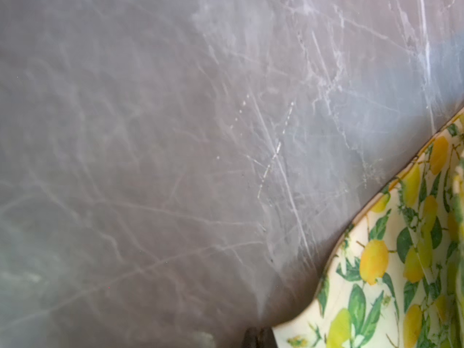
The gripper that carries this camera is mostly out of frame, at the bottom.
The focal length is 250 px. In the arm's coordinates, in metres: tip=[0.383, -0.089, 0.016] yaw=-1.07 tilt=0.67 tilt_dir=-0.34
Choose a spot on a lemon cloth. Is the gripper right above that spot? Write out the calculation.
Lemon cloth: at (418, 339)
Going straight down, the gripper lands at: (251, 336)
Error right in the picture ≈ 0.098 m
Error up in the picture ≈ -0.023 m
Picture right, in the arm's axes = (cos(yaw), sin(yaw)) = (cos(-1.07), sin(-1.07)) = (0.480, -0.877)
Picture up, in the arm's axes = (-sin(yaw), cos(yaw)) = (0.877, 0.480)
Move = error right × picture right + error up × picture up = 0.098 × (0.480, -0.877) + (-0.023) × (0.877, 0.480) = (0.027, -0.097) m
New position = tip + move = (0.383, -0.089) + (0.027, -0.097) = (0.410, -0.186) m
Length of the move = √(0.027² + (-0.097)²) = 0.101 m
Lined up (within 0.02 m)? 0.101 ≥ 0.02, so no
